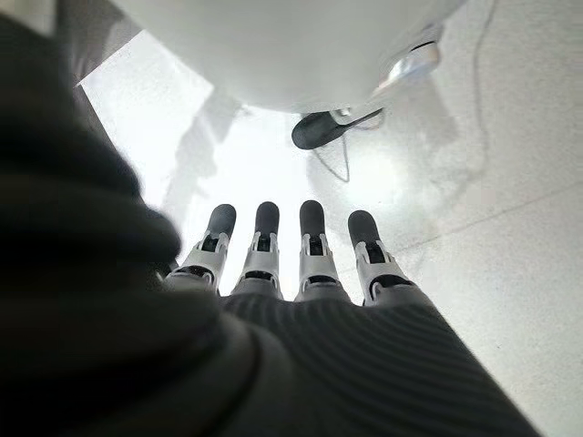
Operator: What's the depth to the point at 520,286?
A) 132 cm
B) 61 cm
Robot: B
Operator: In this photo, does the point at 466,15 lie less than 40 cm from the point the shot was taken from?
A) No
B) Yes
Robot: A
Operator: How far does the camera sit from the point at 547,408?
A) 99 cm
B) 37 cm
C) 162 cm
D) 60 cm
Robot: D
